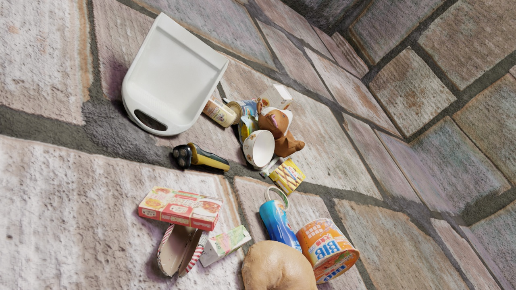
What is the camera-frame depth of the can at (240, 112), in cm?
121.1
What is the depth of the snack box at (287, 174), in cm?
118.5
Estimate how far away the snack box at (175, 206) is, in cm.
73.7
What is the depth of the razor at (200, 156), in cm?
93.6
